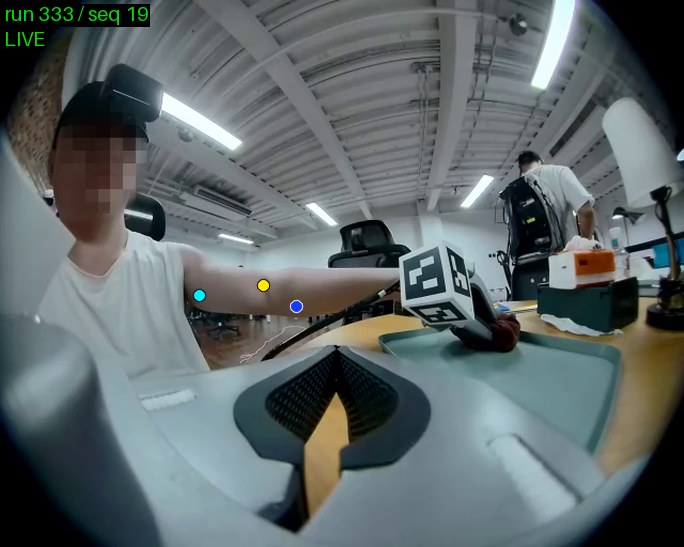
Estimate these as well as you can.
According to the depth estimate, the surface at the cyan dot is 0.21 metres from the camera.
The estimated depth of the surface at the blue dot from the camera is 0.26 metres.
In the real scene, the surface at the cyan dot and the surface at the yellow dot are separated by 0.11 metres, point to point.
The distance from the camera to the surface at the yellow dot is 0.26 metres.
